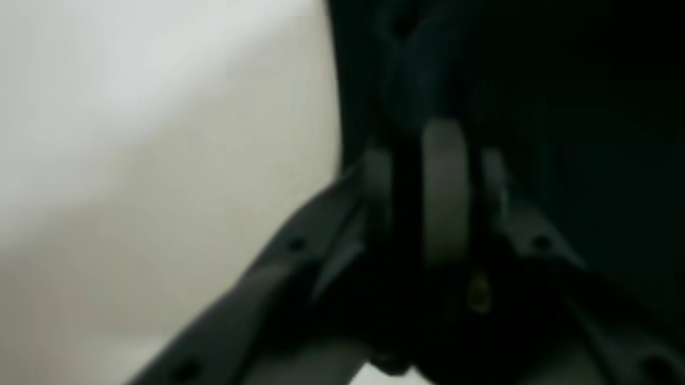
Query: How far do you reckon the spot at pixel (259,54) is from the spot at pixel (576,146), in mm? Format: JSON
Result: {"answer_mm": 122}
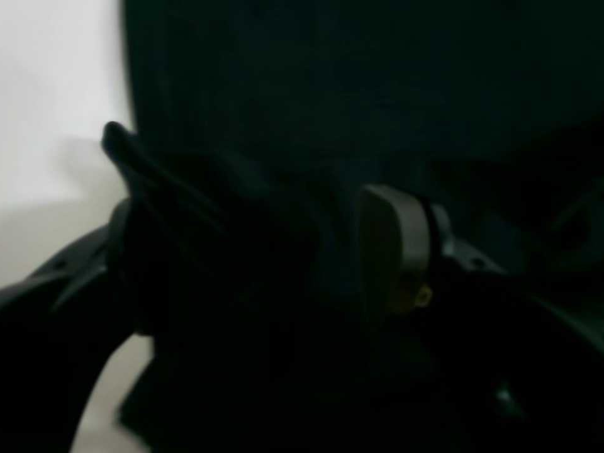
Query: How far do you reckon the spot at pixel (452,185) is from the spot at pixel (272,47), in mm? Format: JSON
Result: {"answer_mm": 91}
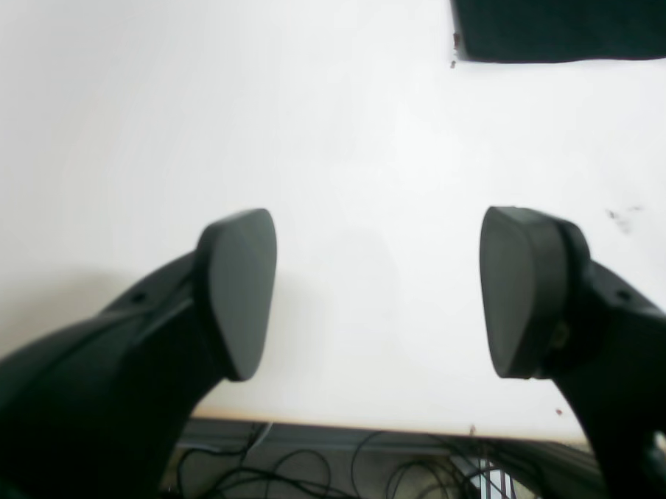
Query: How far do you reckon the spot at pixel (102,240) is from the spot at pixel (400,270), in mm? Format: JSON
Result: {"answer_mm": 133}
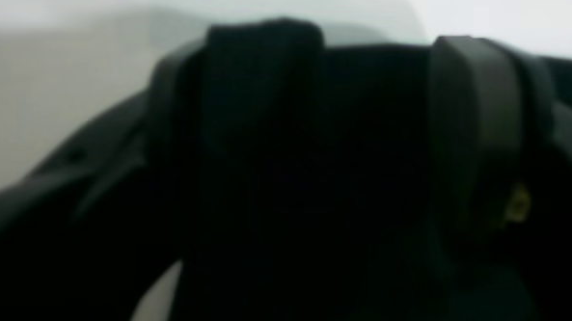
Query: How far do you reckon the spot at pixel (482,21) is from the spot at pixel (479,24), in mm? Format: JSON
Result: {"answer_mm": 1}
